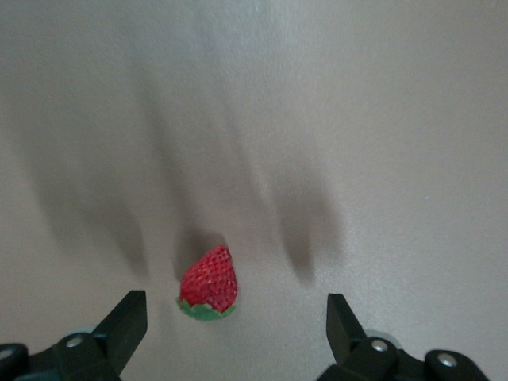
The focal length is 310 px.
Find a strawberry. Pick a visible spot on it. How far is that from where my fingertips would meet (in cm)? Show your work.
Where the fingertips would meet: at (237, 310), depth ~ 16.4 cm
Strawberry: at (209, 282), depth ~ 15.0 cm
Ahead = object depth - fingertip depth = 15.0 - 16.4 = -1.4 cm
Right of the fingertips ~ -1.2 cm
Down from the fingertips ~ -1.9 cm
Straight-line distance = sqrt(ahead**2 + right**2 + down**2) = sqrt((-1.4)**2 + (-1.2)**2 + (-1.9)**2) = 2.6 cm
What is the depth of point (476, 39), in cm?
15.2
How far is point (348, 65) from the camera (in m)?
0.155
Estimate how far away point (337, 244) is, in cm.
16.7
